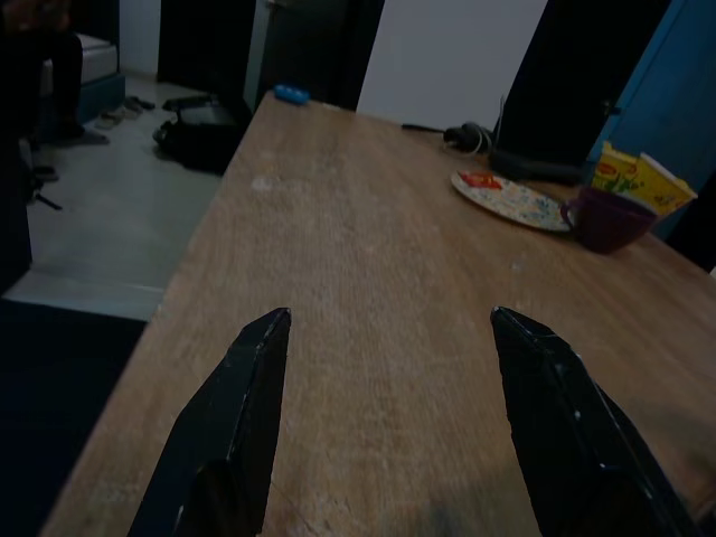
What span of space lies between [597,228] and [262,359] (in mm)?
537

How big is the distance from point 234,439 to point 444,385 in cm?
20.6

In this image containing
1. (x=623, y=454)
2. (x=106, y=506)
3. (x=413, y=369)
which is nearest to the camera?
(x=623, y=454)

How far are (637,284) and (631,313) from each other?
9.0cm

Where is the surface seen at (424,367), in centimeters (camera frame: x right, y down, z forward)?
(4.2, 5.8, 26.5)

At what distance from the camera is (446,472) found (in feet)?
0.67

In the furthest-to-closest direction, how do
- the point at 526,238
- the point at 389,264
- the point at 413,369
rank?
the point at 526,238 > the point at 389,264 > the point at 413,369

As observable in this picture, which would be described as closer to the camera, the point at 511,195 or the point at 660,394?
the point at 660,394

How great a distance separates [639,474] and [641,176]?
0.60 metres

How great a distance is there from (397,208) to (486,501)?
0.33m

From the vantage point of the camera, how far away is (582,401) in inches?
2.82

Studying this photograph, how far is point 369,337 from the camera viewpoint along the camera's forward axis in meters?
0.28

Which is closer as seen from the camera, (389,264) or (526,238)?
(389,264)

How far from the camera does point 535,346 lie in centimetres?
8.4

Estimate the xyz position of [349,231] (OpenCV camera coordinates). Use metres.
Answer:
(-0.004, -0.035, 0.397)

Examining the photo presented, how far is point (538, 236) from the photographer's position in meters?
0.53

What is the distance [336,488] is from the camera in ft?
0.60

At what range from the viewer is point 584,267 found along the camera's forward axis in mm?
484

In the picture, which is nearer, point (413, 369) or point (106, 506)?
point (106, 506)

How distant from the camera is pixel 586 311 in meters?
0.39

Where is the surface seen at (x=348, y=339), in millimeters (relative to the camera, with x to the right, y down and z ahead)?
(-3, 42, 268)

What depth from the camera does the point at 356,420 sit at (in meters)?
0.22

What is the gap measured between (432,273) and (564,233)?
0.29 metres
